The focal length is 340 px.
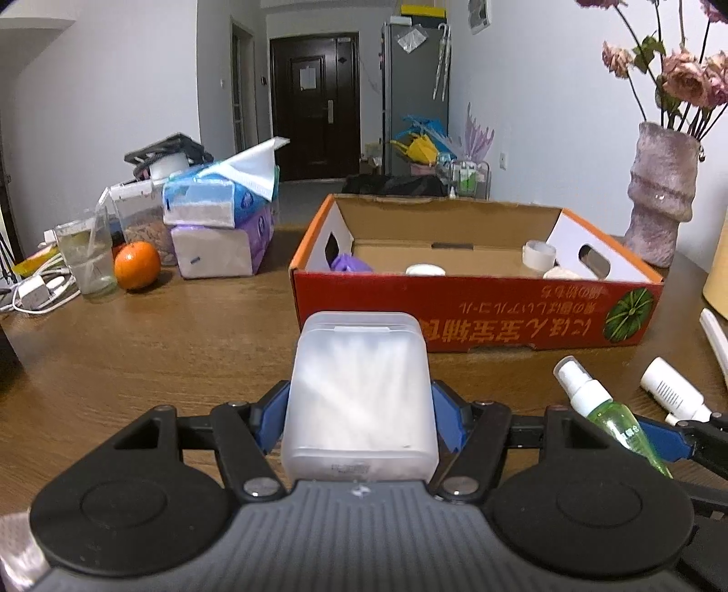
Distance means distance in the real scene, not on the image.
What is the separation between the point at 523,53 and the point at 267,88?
3586mm

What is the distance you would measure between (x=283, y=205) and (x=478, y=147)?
2.13 meters

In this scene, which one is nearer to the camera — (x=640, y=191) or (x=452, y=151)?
(x=640, y=191)

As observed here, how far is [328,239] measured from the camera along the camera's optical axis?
33.8cm

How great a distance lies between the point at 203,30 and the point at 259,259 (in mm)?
2746

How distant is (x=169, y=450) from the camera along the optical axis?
6.8 cm

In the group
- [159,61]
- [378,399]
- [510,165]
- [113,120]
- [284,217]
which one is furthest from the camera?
[284,217]

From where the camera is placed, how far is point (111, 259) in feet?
1.20

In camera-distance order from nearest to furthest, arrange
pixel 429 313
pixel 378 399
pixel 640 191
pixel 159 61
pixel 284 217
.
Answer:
pixel 378 399
pixel 429 313
pixel 640 191
pixel 159 61
pixel 284 217

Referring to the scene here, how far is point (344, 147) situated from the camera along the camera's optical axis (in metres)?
4.22

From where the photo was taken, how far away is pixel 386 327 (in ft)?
0.52

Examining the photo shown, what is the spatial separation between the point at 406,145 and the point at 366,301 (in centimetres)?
257.8

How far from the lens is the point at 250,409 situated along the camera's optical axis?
0.335ft

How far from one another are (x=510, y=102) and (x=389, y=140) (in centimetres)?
127.4

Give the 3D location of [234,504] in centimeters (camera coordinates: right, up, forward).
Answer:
(-2.5, -3.8, 5.4)

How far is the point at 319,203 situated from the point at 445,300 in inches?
132.84

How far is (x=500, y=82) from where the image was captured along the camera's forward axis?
1.48 meters

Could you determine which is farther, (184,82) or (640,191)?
(184,82)

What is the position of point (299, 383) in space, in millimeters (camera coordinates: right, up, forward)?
(-25, -32, 131)

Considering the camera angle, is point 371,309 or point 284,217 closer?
point 371,309

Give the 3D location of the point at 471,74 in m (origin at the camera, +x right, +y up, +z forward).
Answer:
(0.747, 1.584, 1.879)

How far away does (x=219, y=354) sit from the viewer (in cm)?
26.0

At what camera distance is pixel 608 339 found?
0.25 meters
